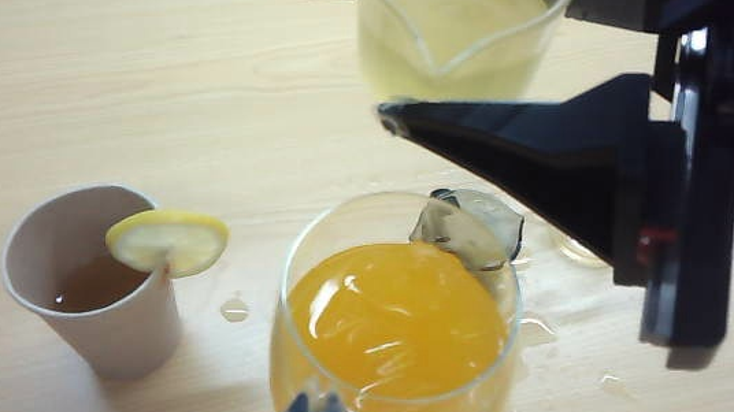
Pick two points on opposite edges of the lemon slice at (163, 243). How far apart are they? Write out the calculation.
Physical size ≈ 5.3 cm
Endpoints: (106, 243), (226, 243)
Apparent size = 226 - 106 = 120 px
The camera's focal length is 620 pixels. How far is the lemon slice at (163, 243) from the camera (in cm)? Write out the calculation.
Distance from the camera = focal length × physical size / apparent size = 620 × 5.3 / 120 = 27.4 cm
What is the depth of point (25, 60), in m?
0.52
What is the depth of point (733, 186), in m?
0.14
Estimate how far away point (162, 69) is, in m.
0.52
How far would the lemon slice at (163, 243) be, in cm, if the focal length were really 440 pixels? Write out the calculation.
Distance from the camera = focal length × physical size / apparent size = 440 × 5.3 / 120 = 19.4 cm
